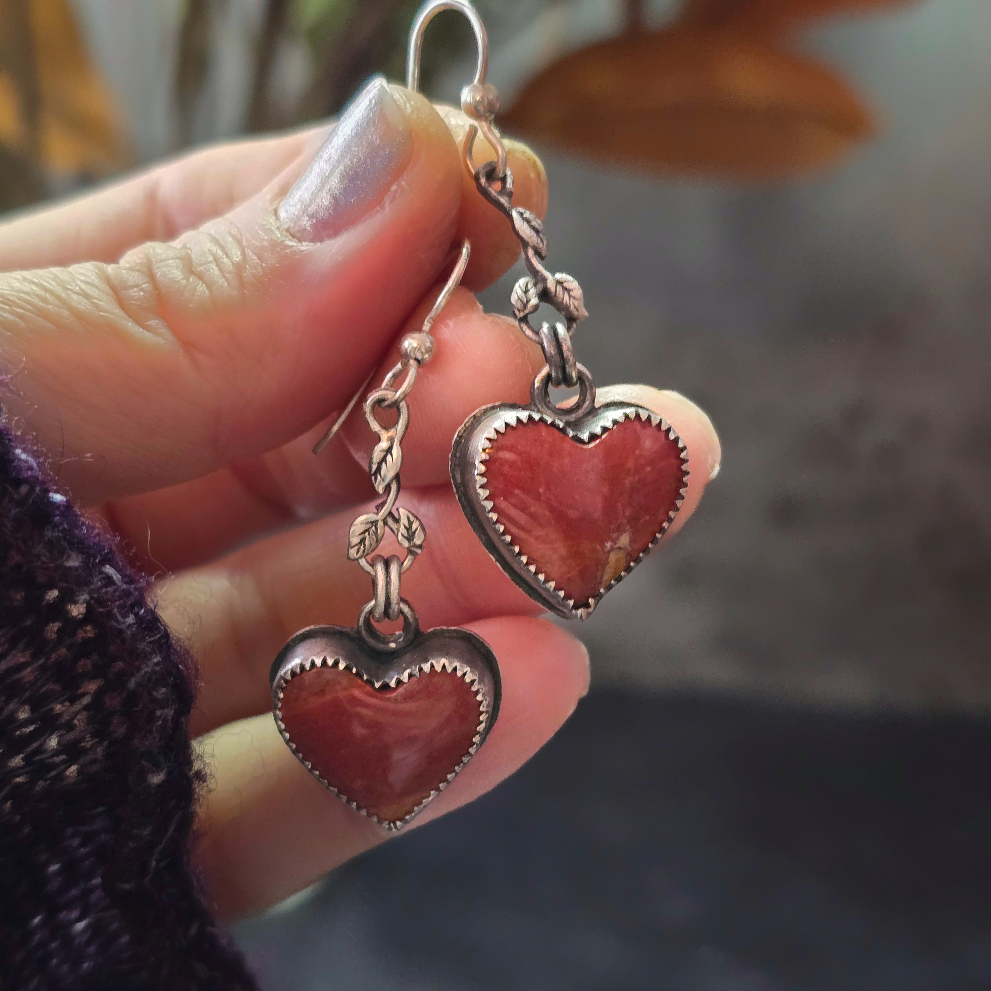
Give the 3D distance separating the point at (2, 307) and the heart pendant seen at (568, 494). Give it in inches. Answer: 2.0in
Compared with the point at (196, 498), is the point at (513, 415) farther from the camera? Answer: No
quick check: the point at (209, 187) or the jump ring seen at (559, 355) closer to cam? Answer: The jump ring seen at (559, 355)
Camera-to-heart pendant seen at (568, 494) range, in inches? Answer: 5.2in
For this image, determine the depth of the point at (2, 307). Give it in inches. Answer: 4.9in
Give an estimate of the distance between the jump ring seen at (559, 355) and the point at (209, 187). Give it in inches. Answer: 2.2in
